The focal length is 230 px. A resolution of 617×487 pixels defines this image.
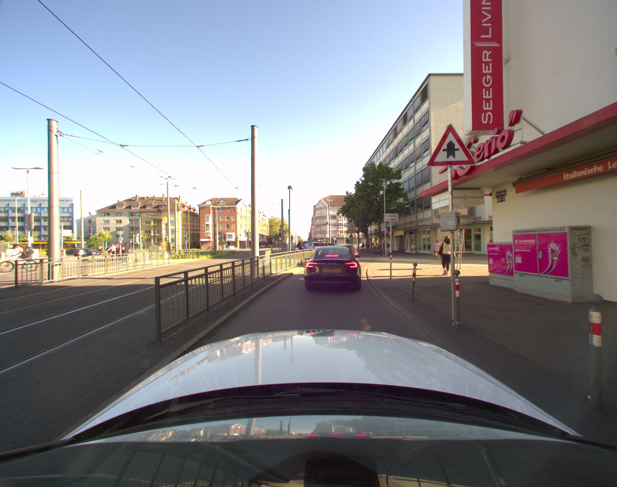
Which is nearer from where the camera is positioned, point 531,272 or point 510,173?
point 531,272

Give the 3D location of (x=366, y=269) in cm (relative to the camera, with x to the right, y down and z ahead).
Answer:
(303, 152, 1309)

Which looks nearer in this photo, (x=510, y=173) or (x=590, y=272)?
(x=590, y=272)

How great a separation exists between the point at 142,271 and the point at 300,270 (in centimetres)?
860

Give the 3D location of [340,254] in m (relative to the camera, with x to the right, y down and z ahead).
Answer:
(0.83, 0.36, 7.02)

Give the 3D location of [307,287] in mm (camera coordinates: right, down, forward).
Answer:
(-180, 1483, 7660)

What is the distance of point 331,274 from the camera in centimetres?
692

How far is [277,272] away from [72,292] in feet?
23.1

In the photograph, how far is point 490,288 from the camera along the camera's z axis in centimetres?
695

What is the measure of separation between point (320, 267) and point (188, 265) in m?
13.4

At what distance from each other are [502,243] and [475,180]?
6.86 ft

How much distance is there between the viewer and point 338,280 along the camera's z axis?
6.86m

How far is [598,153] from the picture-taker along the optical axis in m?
5.06

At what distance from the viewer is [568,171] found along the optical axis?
5281 millimetres

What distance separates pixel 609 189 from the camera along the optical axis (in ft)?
16.0

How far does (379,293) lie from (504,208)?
4947 mm

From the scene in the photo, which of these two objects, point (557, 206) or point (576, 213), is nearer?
point (576, 213)

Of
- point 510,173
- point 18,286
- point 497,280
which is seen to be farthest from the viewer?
point 18,286

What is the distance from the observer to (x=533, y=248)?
601 cm

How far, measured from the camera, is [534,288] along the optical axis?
5.99 meters

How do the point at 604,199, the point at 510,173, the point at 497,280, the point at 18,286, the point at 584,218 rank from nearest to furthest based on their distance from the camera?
1. the point at 604,199
2. the point at 584,218
3. the point at 510,173
4. the point at 497,280
5. the point at 18,286

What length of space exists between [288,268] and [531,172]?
1000 cm

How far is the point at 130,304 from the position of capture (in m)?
5.64
